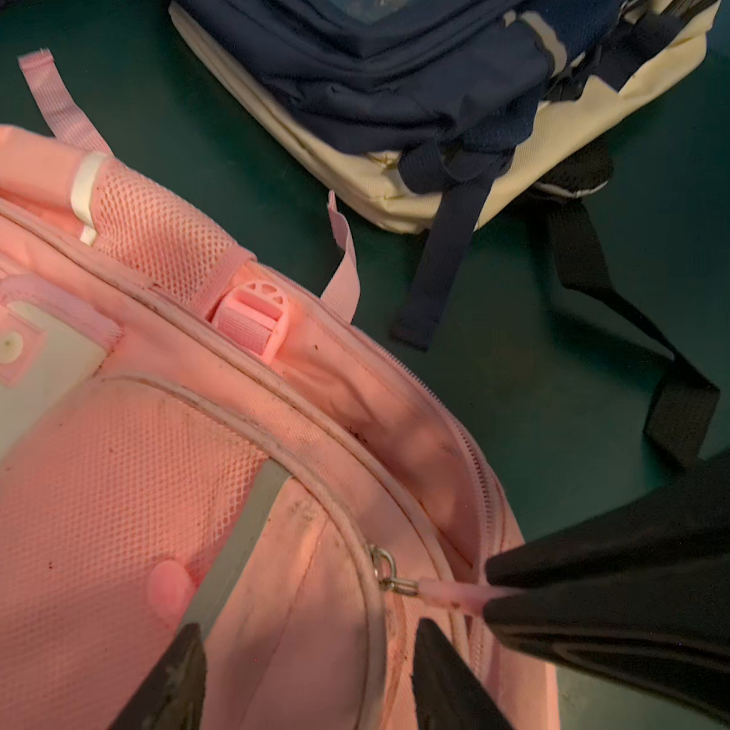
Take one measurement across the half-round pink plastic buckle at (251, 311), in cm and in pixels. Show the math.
Real span ≈ 3.2 cm
Endpoints: (226, 294), (285, 334)
Span in pixels = √((285 - 226)² + (334 - 294)²) = 71 px
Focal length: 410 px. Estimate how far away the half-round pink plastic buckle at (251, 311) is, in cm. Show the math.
Depth = focal length · real span / span in pixels = 410 · 3.2 / 71 = 18.5 cm
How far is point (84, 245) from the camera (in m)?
0.18
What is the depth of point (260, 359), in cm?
16.5
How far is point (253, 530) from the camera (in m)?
0.12
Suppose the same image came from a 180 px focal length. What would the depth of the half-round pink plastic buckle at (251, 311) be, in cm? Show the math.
Depth = focal length · real span / span in pixels = 180 · 3.2 / 71 = 8.1 cm
